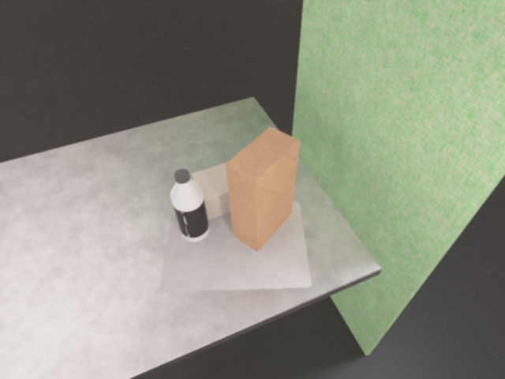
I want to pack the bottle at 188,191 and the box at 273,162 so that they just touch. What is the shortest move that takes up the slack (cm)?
about 5.9 cm
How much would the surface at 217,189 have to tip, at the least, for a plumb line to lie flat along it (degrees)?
about 90 deg
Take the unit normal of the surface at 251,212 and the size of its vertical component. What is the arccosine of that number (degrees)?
about 90 deg
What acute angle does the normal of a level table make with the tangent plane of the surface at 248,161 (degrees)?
about 90 deg
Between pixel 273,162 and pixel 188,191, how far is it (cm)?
about 18.5 cm
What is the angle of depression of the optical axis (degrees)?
about 49 deg
